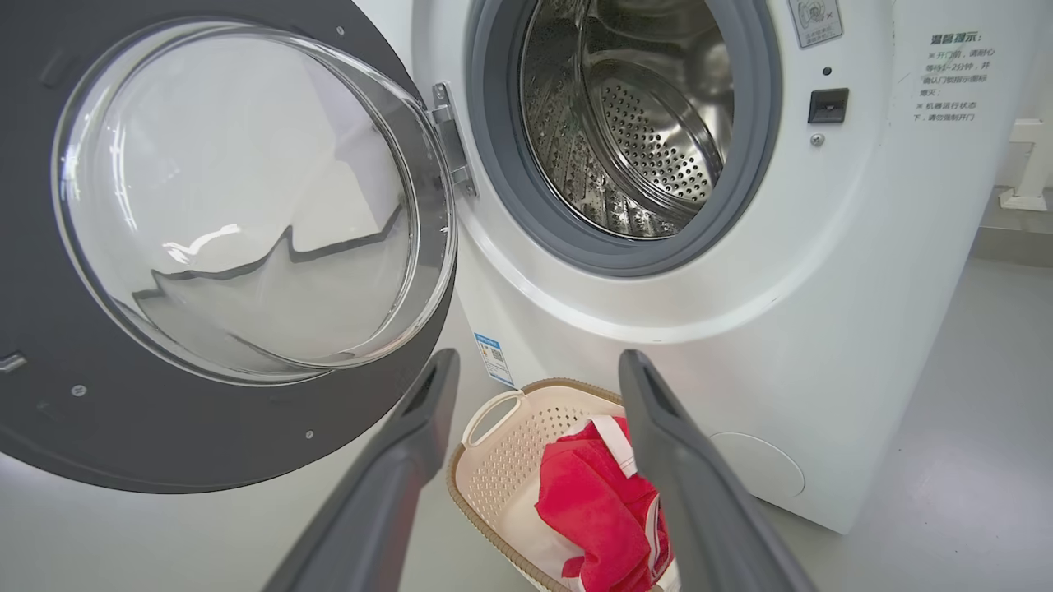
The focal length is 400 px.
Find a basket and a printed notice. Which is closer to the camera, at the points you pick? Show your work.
Basket: pixel (495, 463), depth: about 53.6 cm
Printed notice: pixel (491, 352), depth: about 73.1 cm
Depths: 53.6 < 73.1
Closer: basket
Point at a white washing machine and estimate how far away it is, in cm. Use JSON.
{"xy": [688, 173], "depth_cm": 68.2}
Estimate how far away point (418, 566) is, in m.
0.529
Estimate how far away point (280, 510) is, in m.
0.670
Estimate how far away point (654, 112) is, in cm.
65.8
